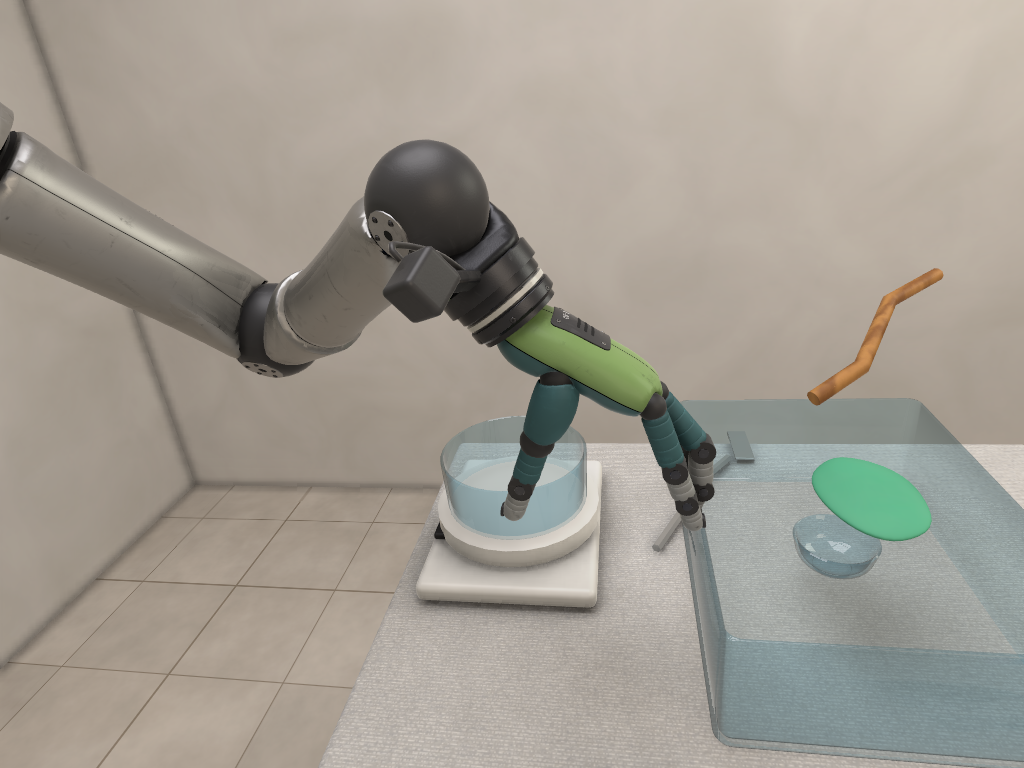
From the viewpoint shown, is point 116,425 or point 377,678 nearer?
point 377,678

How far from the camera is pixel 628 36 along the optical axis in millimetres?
1479

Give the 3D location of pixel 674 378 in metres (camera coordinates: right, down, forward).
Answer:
(0.476, -0.016, 1.830)

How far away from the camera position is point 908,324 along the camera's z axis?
1.66 metres

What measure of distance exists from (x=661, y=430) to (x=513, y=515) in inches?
4.55

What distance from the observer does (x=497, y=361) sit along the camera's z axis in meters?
1.89

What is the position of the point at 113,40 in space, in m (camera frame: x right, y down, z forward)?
(-1.059, -0.913, 1.661)

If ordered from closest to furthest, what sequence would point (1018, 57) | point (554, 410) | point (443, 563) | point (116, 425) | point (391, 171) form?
point (391, 171) < point (554, 410) < point (443, 563) < point (1018, 57) < point (116, 425)

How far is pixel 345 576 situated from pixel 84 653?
0.66m

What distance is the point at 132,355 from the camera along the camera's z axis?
79.03 inches

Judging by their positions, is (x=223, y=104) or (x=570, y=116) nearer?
(x=570, y=116)

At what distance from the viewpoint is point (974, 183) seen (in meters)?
1.50

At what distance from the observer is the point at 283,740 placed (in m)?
1.32

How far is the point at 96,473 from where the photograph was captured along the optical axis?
1.86 m

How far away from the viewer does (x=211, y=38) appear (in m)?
1.62

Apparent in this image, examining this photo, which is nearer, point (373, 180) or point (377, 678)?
point (373, 180)

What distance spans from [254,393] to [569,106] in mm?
1339

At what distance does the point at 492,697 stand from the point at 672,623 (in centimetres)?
17.8

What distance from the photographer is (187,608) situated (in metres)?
1.71

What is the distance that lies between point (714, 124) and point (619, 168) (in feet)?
0.81

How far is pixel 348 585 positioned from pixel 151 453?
2.907 feet

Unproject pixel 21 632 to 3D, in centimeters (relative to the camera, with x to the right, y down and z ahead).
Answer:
(-127.5, 64.6, 162.6)

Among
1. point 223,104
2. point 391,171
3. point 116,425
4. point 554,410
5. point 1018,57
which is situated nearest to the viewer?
point 391,171
